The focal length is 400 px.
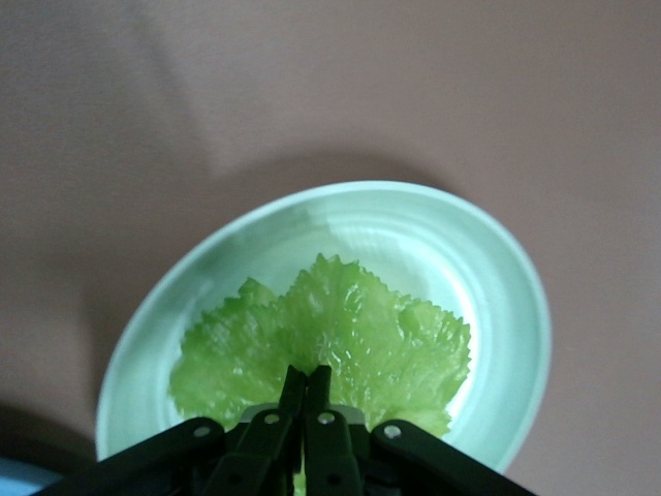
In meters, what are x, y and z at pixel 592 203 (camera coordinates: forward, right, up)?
(0.211, 0.137, 0.026)

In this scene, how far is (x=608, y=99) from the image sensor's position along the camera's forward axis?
195mm

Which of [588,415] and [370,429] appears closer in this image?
[370,429]

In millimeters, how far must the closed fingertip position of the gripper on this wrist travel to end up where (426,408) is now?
49

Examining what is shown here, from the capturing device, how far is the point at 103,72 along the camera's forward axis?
13.0 cm

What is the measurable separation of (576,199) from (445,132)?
8.8 centimetres

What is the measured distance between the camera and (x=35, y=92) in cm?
12.6

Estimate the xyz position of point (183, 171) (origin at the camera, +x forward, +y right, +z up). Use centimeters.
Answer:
(14.6, -5.5, 3.0)

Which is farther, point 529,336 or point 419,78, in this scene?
point 529,336

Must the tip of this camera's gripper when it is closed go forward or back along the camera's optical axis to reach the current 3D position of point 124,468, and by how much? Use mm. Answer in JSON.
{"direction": "back", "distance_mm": 69}

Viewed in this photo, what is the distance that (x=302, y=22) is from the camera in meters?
0.144

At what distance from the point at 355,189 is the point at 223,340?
0.255 ft

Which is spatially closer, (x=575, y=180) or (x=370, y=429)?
(x=370, y=429)

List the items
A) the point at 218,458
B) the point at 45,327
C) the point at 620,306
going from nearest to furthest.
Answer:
the point at 218,458 < the point at 45,327 < the point at 620,306

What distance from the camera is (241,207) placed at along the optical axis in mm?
156

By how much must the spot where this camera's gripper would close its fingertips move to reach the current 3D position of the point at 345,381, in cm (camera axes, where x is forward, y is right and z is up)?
(-0.9, 1.5, 1.2)

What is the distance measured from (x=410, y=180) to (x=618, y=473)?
0.935 ft

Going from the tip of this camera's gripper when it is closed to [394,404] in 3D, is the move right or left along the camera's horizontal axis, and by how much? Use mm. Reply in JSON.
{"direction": "right", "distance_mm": 35}

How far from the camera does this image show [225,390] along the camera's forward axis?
0.152 m

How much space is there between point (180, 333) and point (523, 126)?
176 millimetres

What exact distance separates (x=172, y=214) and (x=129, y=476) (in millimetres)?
88

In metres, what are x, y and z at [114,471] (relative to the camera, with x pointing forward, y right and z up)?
(0.094, -0.052, -0.052)

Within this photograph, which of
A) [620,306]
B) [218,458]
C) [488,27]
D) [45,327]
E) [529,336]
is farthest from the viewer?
[620,306]

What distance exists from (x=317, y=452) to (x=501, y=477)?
43 mm

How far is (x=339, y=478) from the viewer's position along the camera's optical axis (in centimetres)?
8.6

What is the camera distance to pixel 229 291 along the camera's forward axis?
0.161 metres

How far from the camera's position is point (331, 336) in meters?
0.154
